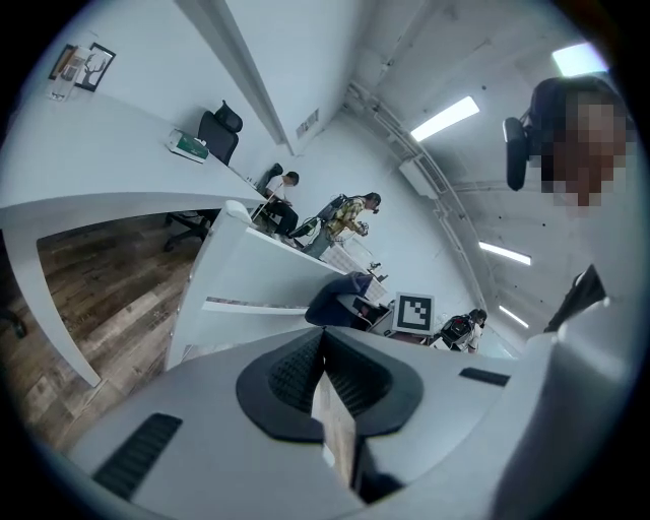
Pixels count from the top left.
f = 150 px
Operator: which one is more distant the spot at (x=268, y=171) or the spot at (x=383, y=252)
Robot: The spot at (x=383, y=252)
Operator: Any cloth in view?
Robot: Yep
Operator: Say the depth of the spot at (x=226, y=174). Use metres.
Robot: 0.61 m
